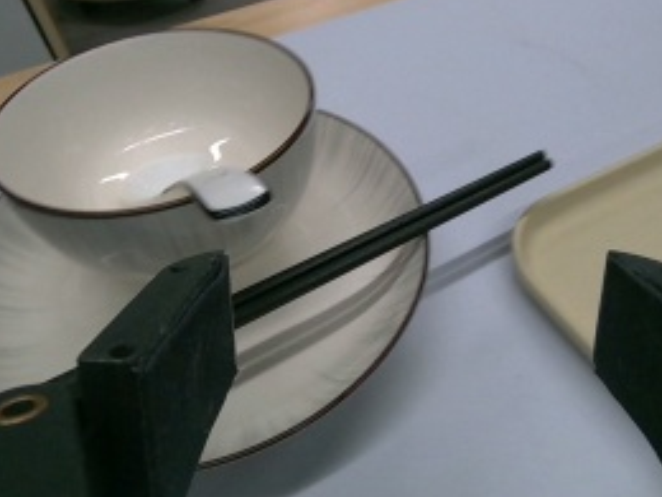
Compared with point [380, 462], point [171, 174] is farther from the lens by 6.3 cm.
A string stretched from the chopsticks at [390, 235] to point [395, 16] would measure 23.8 cm.
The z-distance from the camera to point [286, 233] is 24.5 cm.
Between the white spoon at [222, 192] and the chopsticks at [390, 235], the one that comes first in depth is the white spoon.
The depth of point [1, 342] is 20.8 cm.
